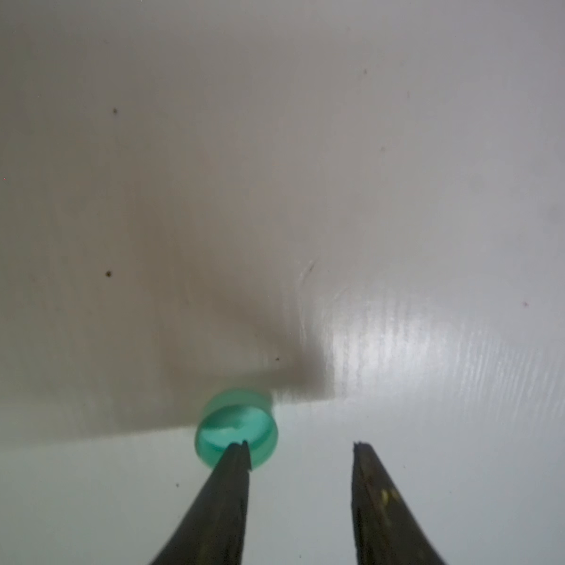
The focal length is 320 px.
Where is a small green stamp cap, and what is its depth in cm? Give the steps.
Pixel: (237, 428)
Endpoints: (196, 429), (277, 428)
Size in the image = √((277 − 196)² + (429 − 428)²) = 81 px
True size ≈ 2.6 cm
Distance = focal length × true size ÷ size in the image = 320 × 2.6 ÷ 81 = 10.3 cm
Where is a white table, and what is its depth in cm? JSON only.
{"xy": [486, 196], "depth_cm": 9.8}
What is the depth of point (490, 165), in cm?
9.5
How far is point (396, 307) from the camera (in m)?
0.106
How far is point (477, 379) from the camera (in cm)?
12.1
